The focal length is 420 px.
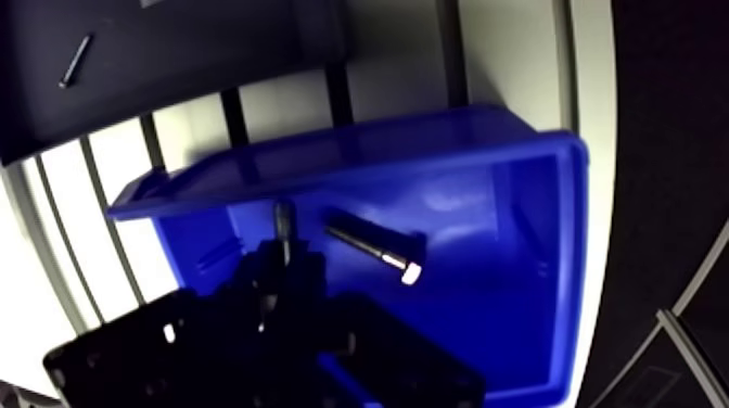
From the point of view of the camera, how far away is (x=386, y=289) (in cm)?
20.2

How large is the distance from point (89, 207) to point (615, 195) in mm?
1240

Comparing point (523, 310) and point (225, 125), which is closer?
point (523, 310)

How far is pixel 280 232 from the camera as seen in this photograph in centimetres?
17.4

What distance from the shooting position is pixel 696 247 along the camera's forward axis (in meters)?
1.092

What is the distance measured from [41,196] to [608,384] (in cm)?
184.2

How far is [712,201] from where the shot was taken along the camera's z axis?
3.320 ft

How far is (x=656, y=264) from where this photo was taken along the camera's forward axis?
3.747 feet

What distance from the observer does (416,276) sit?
0.592 ft

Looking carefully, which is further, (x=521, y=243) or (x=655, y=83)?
(x=655, y=83)

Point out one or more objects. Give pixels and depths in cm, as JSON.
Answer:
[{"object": "silver hex-head bolt", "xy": [374, 249], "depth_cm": 18.5}, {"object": "blue bin", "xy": [511, 271], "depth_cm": 18.0}]

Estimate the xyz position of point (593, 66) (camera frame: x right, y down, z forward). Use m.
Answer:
(0.101, -0.064, 0.151)

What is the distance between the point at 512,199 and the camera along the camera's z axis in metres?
0.173

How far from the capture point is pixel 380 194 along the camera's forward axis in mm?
185

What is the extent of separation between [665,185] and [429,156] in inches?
50.94

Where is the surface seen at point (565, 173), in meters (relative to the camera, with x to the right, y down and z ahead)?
(0.055, -0.011, 0.101)

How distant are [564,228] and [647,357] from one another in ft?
5.670

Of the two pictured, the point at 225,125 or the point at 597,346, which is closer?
the point at 225,125
